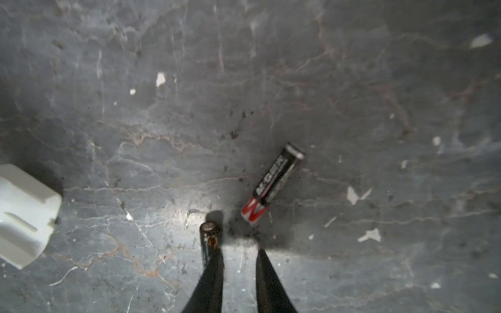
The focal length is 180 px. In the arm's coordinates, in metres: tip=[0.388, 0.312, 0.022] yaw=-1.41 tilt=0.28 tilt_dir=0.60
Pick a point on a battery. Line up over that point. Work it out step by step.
Battery: at (279, 173)
Spot straight below the gripper: (240, 244)
Error right in the picture ~ 0.020 m
Error up in the picture ~ 0.045 m
Picture right, in the arm's axes = (cos(yaw), sin(yaw)) = (cos(-1.41), sin(-1.41)) = (0.160, -0.987)
Picture up, in the arm's axes = (-sin(yaw), cos(yaw)) = (0.987, 0.160)
Move = error right * picture right + error up * picture up = 0.020 * (0.160, -0.987) + 0.045 * (0.987, 0.160) = (0.048, -0.013) m
Goal = tip + move = (0.388, 0.312) + (0.048, -0.013) = (0.436, 0.299) m
Distance to move = sqrt(0.048**2 + (-0.013)**2) = 0.050 m
Lined up already (within 0.02 m)? 0.050 >= 0.02, so no
